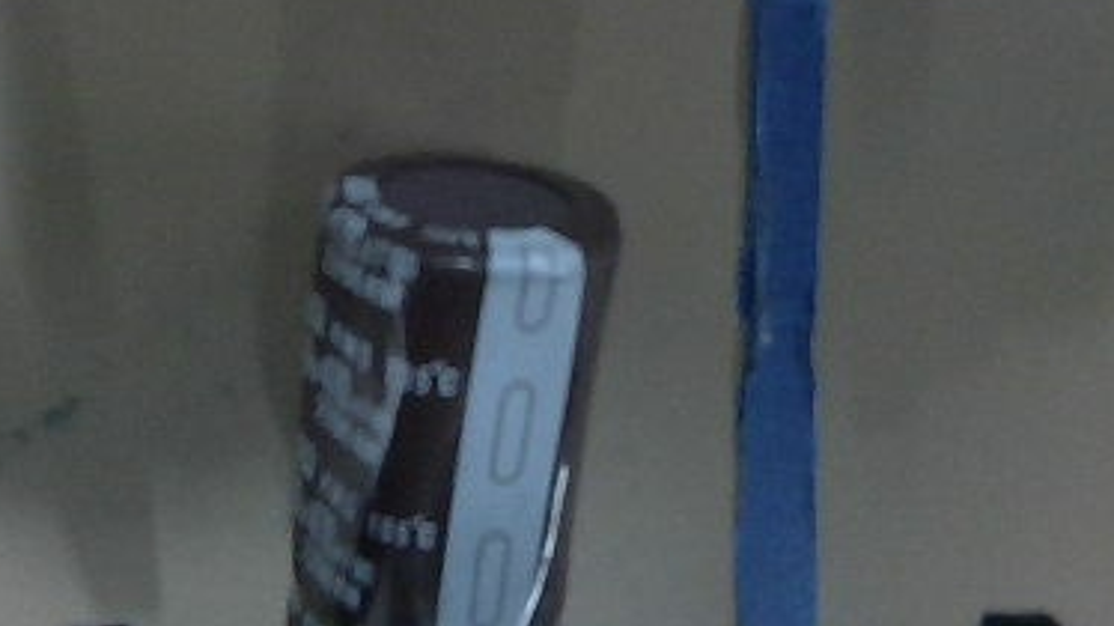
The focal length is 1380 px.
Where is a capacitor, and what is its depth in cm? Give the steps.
Location: (466, 269)
Edges: (304, 416), (575, 457)
Size in the image = sqrt((575 - 304)^2 + (457 - 416)^2) = 274 px
True size ≈ 2.7 cm
Depth = focal length * true size / size in the image = 1380 * 2.7 / 274 = 13.6 cm
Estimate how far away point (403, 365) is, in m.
0.13
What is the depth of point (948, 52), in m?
0.15
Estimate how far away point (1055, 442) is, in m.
0.17
